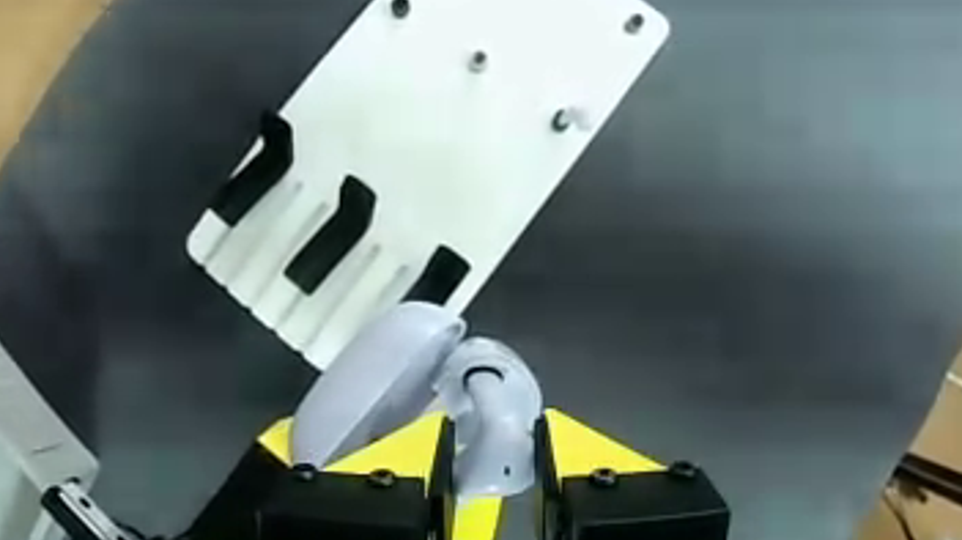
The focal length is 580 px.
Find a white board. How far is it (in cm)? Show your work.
Location: (486, 64)
Opposite edges: (321, 63), (529, 221)
Size in pixels = √((529 − 321)² + (221 − 63)²) = 261 px
Actual size ≈ 15.8 cm
Depth = focal length × actual size ÷ size in pixels = 580 × 15.8 ÷ 261 = 35.1 cm
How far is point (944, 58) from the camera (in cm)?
37.3
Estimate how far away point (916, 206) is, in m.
0.358
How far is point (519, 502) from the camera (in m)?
0.322
